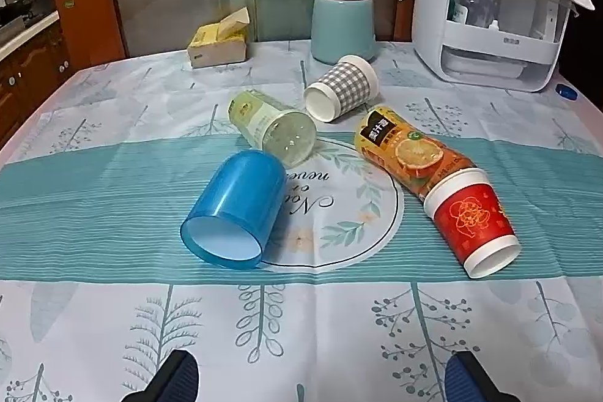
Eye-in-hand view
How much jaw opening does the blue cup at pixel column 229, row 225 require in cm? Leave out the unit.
6.6

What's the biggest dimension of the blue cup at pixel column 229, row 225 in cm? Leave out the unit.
10.9

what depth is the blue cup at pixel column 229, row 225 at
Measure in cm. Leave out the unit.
28.2

